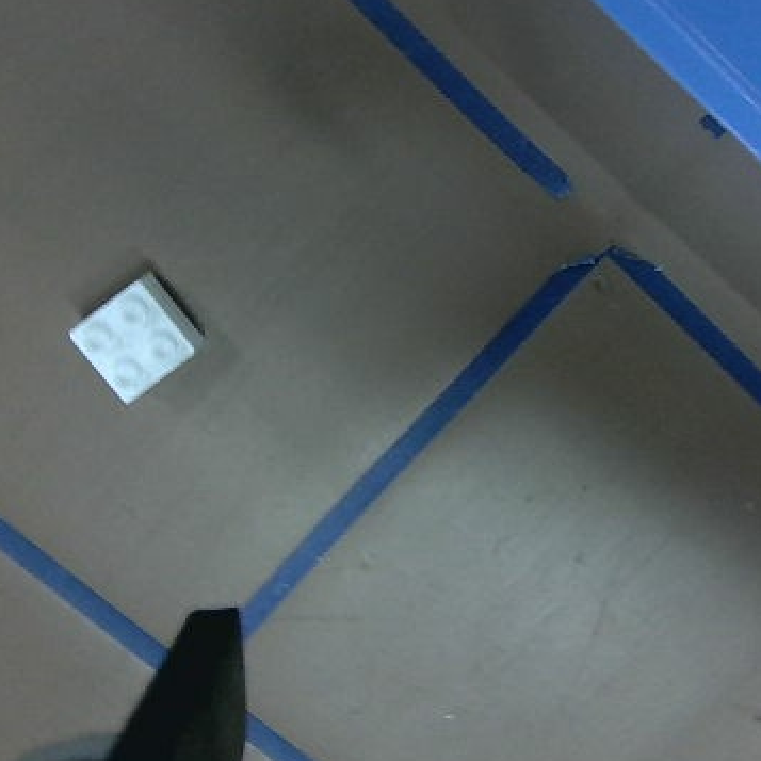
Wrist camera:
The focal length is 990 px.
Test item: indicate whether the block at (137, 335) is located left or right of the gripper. left
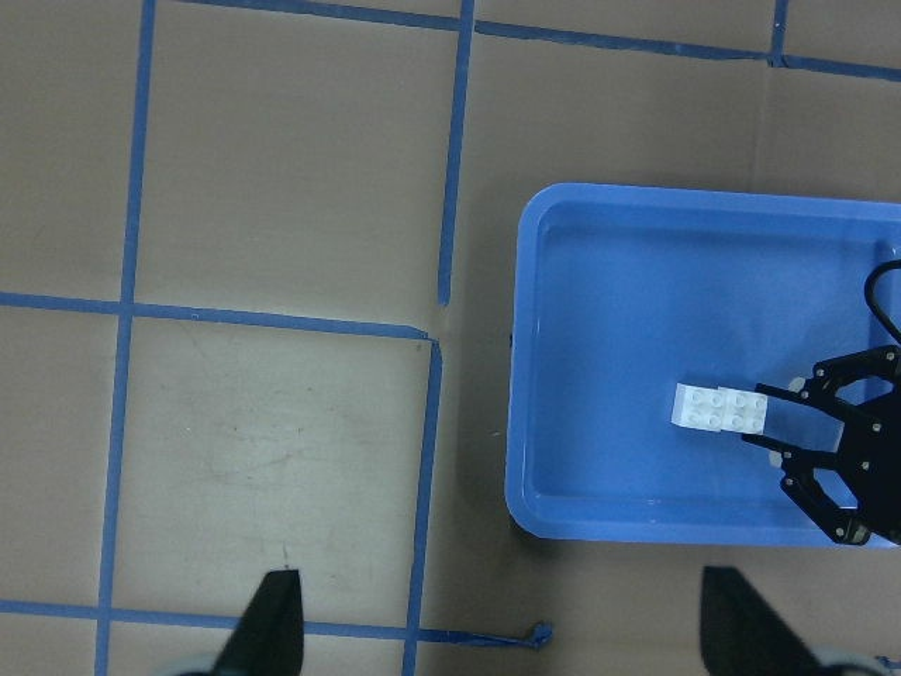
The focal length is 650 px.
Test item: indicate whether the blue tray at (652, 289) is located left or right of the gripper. right
